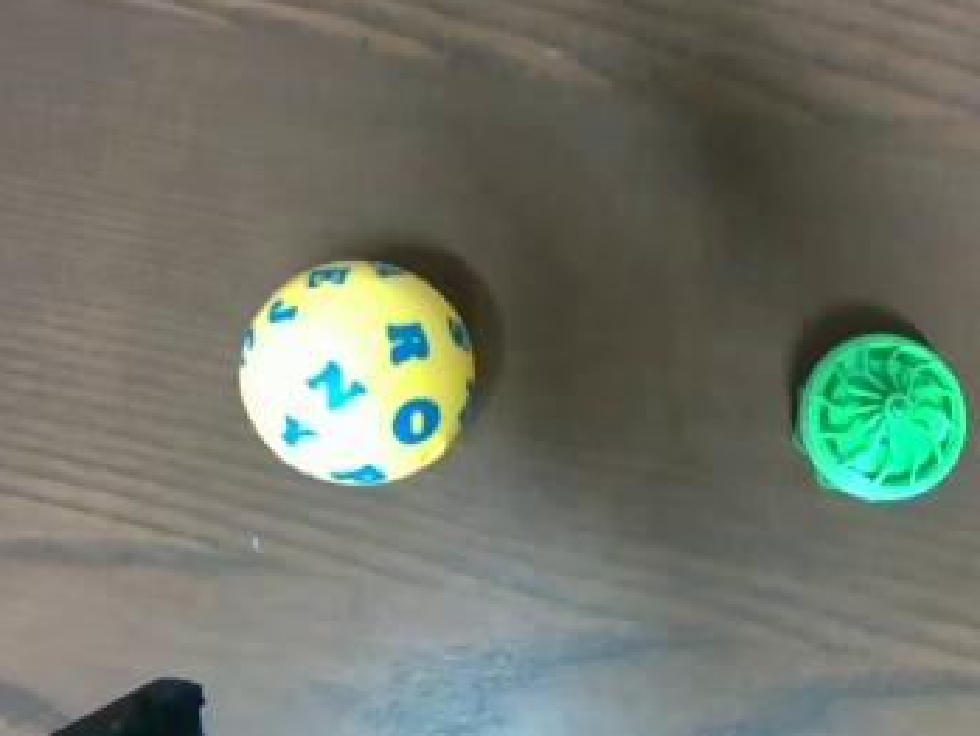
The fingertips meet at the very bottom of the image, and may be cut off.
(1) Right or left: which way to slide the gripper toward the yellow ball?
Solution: left
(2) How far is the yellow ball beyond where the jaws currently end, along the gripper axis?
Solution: 0.152 meters
